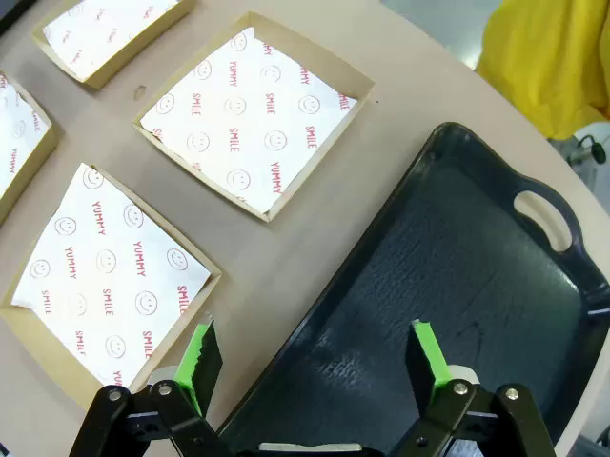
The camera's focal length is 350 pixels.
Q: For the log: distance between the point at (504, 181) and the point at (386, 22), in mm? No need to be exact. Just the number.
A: 201
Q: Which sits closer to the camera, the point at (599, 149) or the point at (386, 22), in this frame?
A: point at (386, 22)
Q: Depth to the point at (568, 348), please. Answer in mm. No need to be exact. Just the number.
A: 270
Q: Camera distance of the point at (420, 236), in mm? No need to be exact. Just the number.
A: 264
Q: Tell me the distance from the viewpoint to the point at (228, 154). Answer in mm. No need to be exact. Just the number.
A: 258
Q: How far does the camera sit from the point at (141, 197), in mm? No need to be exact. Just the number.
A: 247
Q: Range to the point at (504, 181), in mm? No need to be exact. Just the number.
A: 272
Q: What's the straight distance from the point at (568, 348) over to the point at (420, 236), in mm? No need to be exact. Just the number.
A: 214
